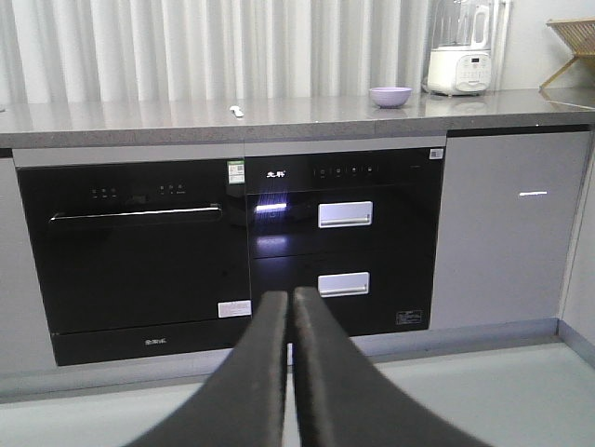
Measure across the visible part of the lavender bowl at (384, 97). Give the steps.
Real size ≈ 11.3 cm
Edges: (371, 97), (408, 97)
Size in the image = 408 - 371 = 37 px
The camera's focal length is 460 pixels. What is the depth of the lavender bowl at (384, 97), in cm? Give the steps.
Depth = focal length * real size / size in the image = 460 * 11.3 / 37 = 140.5 cm
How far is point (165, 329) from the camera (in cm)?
138.5
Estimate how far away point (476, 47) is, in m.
1.693
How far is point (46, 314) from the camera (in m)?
1.308
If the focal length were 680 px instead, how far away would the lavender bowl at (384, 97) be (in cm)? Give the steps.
Depth = focal length * real size / size in the image = 680 * 11.3 / 37 = 207.7 cm
